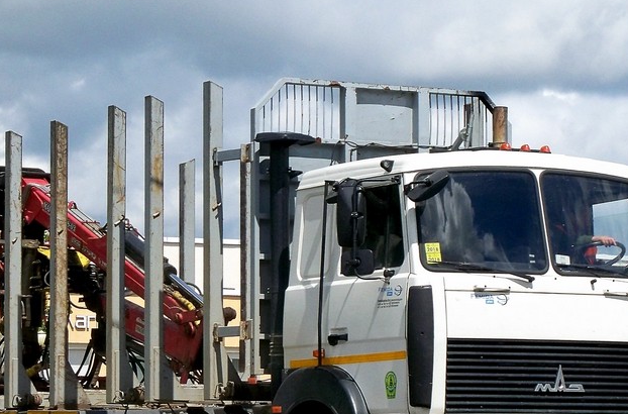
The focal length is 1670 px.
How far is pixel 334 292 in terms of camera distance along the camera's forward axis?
12.1 meters

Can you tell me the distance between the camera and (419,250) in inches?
452

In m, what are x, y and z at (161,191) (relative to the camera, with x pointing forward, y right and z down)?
(14.45, -1.32, -0.14)

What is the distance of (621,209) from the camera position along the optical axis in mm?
12291

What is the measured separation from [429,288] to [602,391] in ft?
4.94

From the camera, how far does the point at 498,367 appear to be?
11.4 m

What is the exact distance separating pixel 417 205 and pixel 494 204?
22.2 inches

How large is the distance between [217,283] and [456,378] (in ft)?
9.35

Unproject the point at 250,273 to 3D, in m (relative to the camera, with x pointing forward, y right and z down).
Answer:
(13.18, -0.50, 0.52)

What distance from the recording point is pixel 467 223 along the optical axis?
1164 centimetres

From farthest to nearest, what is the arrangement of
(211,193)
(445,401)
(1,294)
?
(1,294) → (211,193) → (445,401)

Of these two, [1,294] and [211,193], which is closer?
[211,193]

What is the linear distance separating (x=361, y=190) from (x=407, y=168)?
408mm

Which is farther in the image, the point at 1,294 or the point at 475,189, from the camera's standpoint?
the point at 1,294

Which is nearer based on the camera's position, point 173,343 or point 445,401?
point 445,401

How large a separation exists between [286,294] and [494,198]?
187 centimetres

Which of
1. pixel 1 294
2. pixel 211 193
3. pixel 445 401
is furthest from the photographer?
pixel 1 294

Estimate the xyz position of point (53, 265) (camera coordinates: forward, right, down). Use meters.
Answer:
(15.06, -2.36, 0.52)

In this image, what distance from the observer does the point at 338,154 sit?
551 inches

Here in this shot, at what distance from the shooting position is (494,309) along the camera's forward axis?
448 inches

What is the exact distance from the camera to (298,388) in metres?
12.0

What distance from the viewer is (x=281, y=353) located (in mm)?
12644

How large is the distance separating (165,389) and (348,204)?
3379 mm
